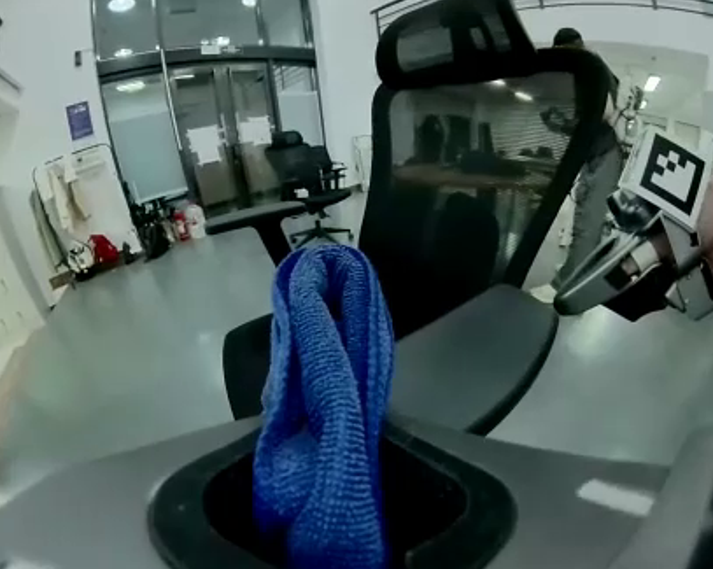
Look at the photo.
Operator: What's the range from the camera to the surface at (x=139, y=298)? [m]
Robot: About 1.87 m
Operator: Is the surface at (x=142, y=109) nearer the camera than the surface at (x=331, y=58) is?
Robot: Yes
Operator: What depth would a depth sensor at the camera report for the surface at (x=128, y=337)? [m]
Robot: About 1.43 m
Operator: Which of these two is further from the camera: the surface at (x=381, y=202), the surface at (x=235, y=205)?
Robot: The surface at (x=235, y=205)
Operator: What is the distance between the camera and the surface at (x=324, y=130)? [m]
Robot: About 4.26 m
Operator: Kindly provide the distance between the surface at (x=128, y=337) and the surface at (x=235, y=205). [m]
Robot: About 2.86 m
